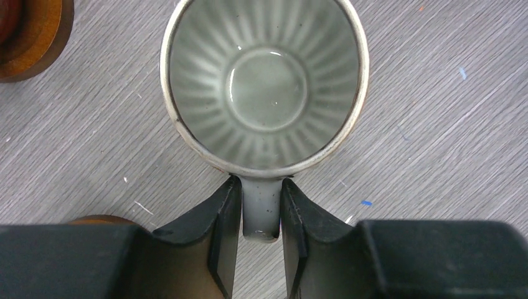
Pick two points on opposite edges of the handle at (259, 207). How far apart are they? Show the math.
True size ≈ 2.9 cm
Endpoints: (258, 241), (260, 179)
Apparent size = √((260 - 258)² + (241 - 179)²) = 62 px
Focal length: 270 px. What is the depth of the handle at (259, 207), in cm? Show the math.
Depth = focal length × true size / apparent size = 270 × 2.9 / 62 = 12.6 cm
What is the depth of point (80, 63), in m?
0.19
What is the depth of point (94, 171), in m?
0.20
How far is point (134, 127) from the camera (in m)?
0.20
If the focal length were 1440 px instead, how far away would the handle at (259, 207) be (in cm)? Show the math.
Depth = focal length × true size / apparent size = 1440 × 2.9 / 62 = 67.4 cm
